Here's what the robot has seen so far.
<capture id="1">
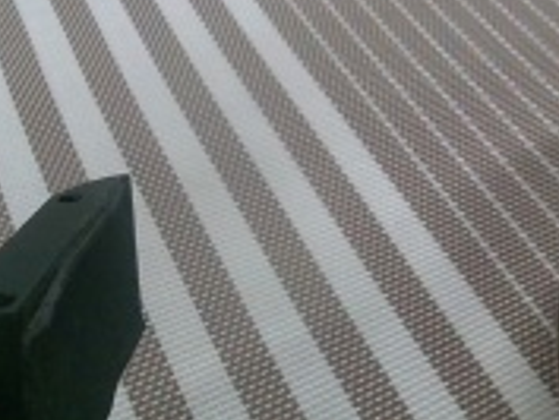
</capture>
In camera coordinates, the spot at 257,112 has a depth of 215 mm.
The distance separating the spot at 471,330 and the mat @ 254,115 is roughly 91 mm.
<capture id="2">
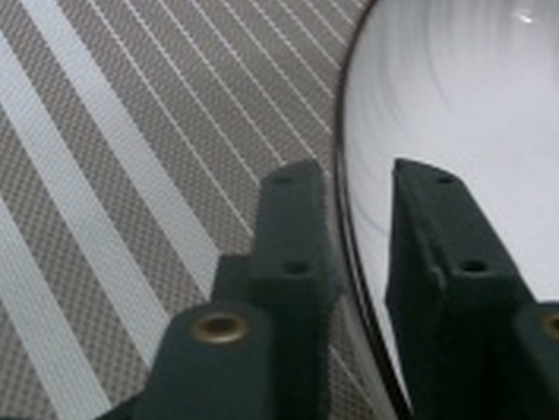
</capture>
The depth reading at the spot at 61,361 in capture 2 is 158 mm.
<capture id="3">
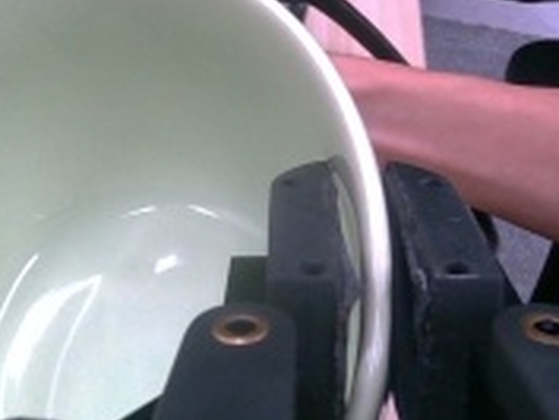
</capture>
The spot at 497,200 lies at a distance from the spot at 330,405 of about 269 mm.
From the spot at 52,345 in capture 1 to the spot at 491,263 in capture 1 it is 144 mm.
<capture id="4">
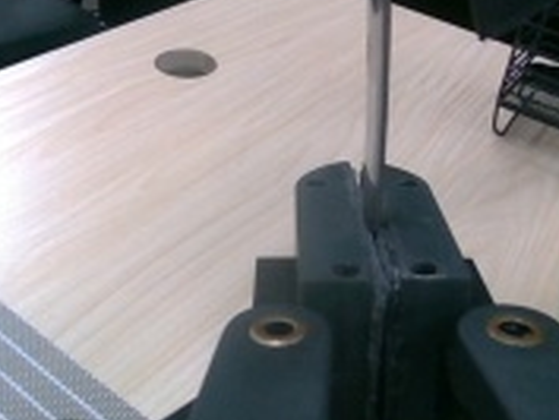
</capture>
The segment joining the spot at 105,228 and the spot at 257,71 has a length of 216 mm.
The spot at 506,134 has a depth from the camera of 507 mm.
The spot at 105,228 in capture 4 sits 384 mm from the camera.
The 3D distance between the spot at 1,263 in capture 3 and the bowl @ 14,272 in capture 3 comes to 4 mm.
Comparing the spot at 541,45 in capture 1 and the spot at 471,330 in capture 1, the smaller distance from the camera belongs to the spot at 471,330 in capture 1.
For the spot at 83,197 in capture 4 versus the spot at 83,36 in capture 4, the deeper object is the spot at 83,36 in capture 4.
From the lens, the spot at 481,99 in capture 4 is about 547 mm away.
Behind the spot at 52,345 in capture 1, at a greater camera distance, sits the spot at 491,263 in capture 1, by 119 mm.
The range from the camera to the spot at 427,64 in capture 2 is 164 mm.
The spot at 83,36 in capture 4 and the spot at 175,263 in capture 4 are 850 mm apart.
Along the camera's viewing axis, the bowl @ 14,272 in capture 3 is 173 mm out.
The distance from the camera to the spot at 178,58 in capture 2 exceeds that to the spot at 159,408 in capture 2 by 175 mm.
